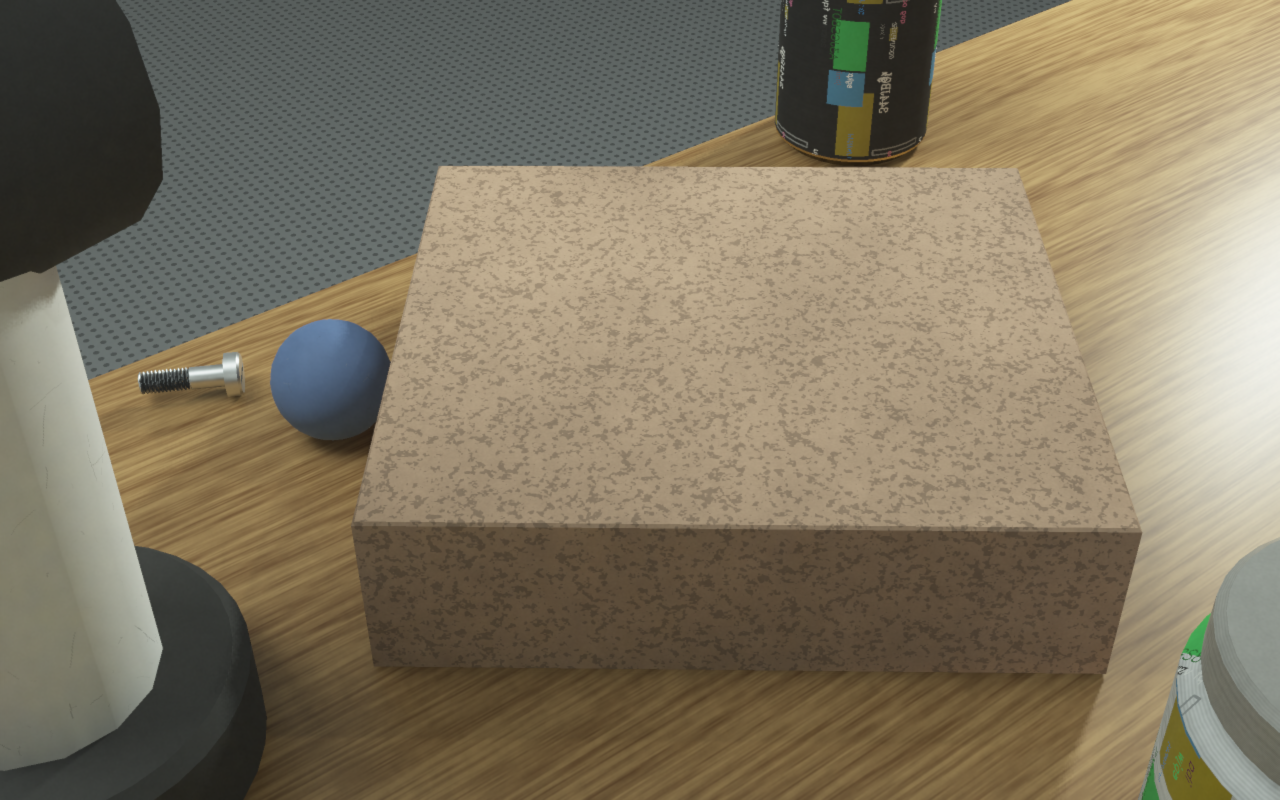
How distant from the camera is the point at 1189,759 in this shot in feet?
0.969

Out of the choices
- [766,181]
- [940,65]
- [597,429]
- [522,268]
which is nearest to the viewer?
[597,429]

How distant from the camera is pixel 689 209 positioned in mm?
533

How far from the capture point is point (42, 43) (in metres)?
0.290

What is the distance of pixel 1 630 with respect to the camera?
13.62 inches

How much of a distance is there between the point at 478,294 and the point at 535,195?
0.062m

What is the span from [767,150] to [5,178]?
43.1 cm

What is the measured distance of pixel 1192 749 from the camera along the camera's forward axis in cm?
29.4

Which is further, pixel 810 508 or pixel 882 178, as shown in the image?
pixel 882 178

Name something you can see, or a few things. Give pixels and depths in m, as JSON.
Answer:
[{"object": "box", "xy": [740, 430], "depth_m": 0.438}]

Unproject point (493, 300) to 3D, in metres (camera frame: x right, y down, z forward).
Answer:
(-0.046, -0.031, 0.490)

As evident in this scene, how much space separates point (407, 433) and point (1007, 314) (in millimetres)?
187

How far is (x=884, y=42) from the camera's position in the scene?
2.061 feet

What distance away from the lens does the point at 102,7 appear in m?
0.299

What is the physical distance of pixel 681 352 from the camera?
0.468 meters

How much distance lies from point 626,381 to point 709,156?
0.791 ft

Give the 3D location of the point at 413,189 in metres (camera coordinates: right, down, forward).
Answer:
(-0.331, -0.308, 2.293)

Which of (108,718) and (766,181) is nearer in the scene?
(108,718)
